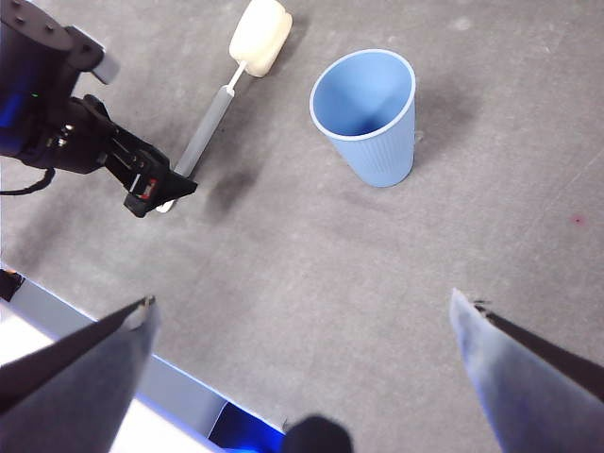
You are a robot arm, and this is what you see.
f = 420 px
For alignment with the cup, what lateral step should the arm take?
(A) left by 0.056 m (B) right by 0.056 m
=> B
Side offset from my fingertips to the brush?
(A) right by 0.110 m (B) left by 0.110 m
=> B
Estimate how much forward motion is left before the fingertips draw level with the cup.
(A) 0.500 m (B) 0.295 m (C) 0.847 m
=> B
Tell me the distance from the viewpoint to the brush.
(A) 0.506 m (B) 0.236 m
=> A
